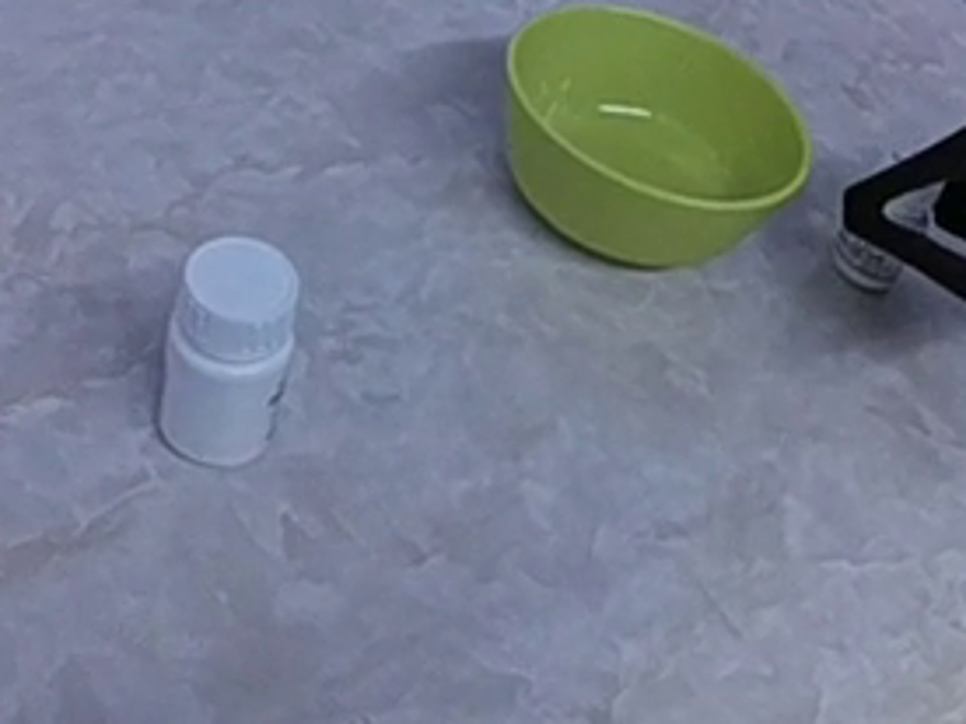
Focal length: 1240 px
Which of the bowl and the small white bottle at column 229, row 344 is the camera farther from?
The bowl
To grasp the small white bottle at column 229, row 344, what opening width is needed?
0.032 m
